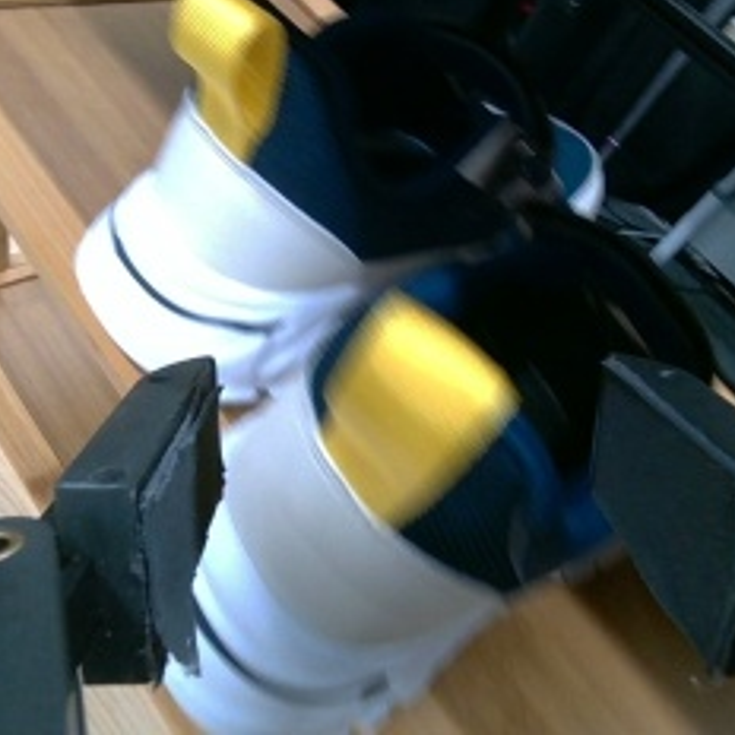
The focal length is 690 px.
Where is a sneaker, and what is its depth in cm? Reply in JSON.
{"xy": [356, 147], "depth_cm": 19.0}
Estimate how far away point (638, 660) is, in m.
0.219
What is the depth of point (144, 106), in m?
0.285
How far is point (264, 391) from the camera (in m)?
0.220
